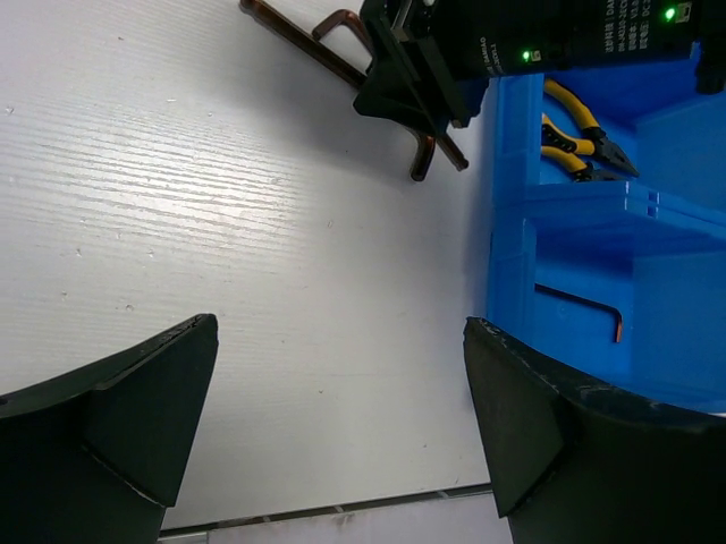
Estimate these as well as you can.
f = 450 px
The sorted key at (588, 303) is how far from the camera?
0.44 metres.
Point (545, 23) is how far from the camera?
0.20 metres.
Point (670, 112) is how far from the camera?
0.46 metres.
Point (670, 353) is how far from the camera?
0.44 metres.
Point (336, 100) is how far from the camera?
0.33 metres.
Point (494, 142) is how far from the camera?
0.40 metres.
